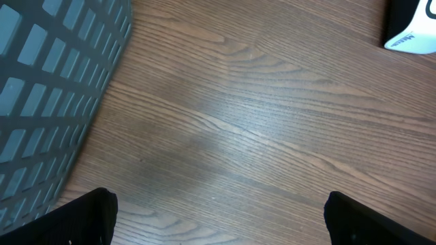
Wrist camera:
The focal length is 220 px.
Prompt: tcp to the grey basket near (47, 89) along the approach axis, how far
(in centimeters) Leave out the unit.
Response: 10

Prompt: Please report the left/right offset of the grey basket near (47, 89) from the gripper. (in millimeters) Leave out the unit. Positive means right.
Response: -135

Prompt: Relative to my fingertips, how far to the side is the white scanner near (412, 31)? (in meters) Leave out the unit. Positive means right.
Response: 0.28

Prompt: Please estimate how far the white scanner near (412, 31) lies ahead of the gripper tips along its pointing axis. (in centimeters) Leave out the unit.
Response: 27

